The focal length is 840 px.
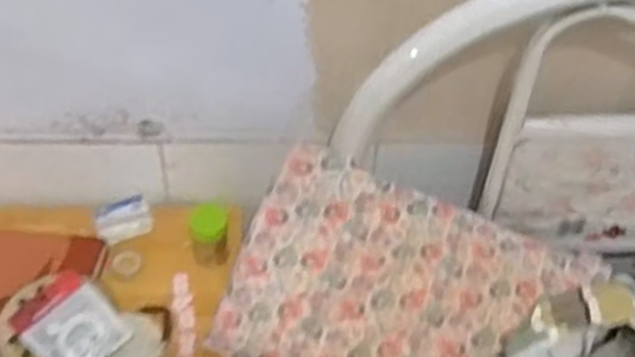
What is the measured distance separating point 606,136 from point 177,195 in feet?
2.024

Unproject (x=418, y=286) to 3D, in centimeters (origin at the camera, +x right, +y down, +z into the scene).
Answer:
(13.1, 14.0, 109.5)

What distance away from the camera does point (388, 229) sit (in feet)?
3.616

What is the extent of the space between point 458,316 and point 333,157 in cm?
26.2

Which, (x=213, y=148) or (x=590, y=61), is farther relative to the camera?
(x=213, y=148)

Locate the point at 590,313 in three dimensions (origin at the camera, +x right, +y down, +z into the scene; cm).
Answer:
(36.2, 17.9, 112.1)

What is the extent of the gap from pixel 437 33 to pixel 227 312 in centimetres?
44.3

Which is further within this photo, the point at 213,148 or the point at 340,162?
the point at 213,148

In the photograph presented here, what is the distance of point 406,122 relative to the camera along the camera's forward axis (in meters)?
1.177

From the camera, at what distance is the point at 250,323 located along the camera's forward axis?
1070mm

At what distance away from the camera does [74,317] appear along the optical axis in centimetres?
105.9

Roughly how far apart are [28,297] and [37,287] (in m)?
0.017

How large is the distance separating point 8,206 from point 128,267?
0.234 meters

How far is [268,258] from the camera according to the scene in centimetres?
108.1

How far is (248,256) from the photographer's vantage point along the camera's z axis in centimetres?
108.9

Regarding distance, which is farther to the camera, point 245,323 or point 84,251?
point 84,251

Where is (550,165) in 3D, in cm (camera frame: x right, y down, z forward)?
(31.6, -1.8, 114.5)

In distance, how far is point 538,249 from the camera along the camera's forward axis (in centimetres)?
117.1

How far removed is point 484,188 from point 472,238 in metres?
0.098

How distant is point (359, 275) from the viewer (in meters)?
1.078

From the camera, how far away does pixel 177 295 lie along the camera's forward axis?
3.768 ft
